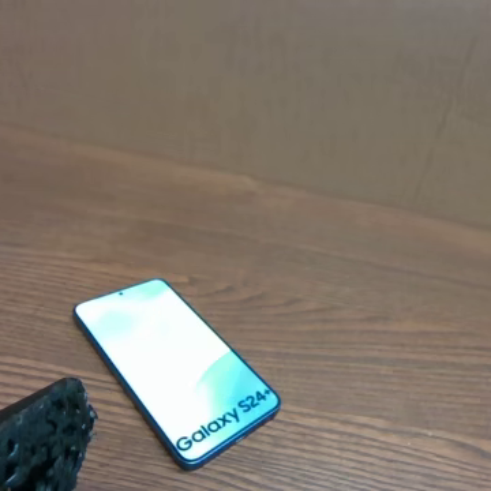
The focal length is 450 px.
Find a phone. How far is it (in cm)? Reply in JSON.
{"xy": [203, 400], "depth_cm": 27.9}
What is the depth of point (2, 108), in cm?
58.6
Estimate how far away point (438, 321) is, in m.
0.419
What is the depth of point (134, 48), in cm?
54.4
